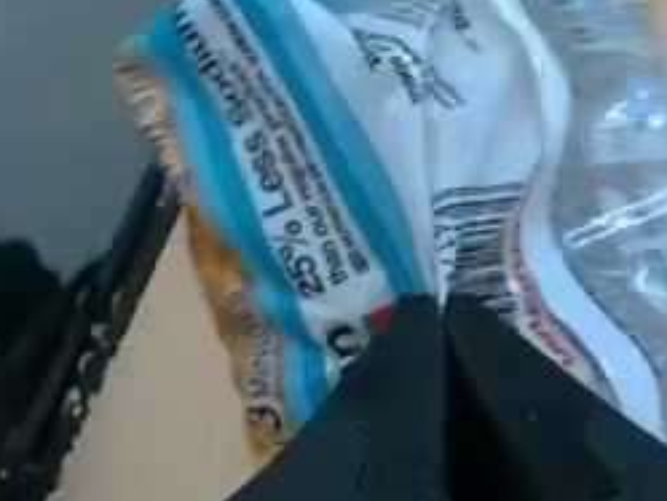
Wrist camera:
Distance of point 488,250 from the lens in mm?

111 millimetres

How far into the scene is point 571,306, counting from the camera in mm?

113 millimetres

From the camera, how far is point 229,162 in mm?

115 millimetres

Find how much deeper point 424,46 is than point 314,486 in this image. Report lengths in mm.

54 millimetres

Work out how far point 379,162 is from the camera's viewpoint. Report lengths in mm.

108 millimetres

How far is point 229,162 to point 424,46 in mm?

31 millimetres

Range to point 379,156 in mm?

109 millimetres

